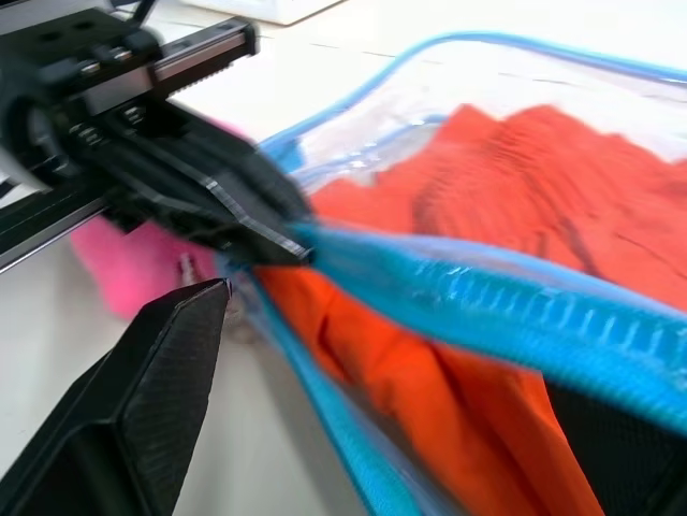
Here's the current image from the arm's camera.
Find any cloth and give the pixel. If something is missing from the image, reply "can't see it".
(538, 204)
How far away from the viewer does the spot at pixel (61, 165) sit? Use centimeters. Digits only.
11.7
